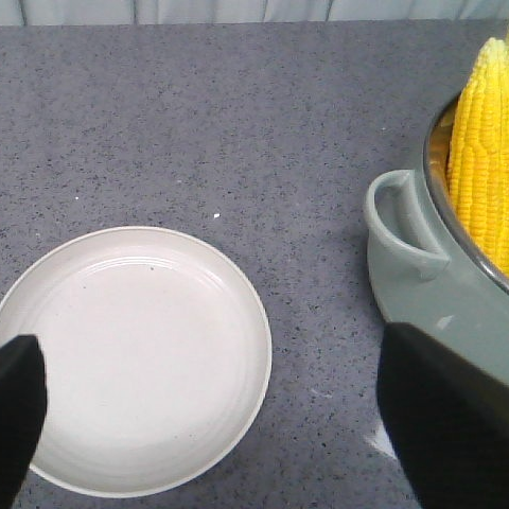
Q1. To put the corn at the pot at 436,283, which way in the frame must it move? Answer with up or down.
A1. down

Q2. With the gripper held fixed, is a leftward move what the corn needs to line up with it?
A2. yes

Q3. In the camera view, which horizontal direction from the bare white plate at 151,328 is the gripper in?
A3. right

Q4. Imagine someone sliding the bare white plate at 151,328 over to the pot at 436,283. Right or left, in the image?
A4. right

Q5. To be placed on the bare white plate at 151,328, does the corn have to go down or up in the frame?
A5. down

Q6. gripper goes 37 centimeters forward, fingertips past the corn?
A6. yes

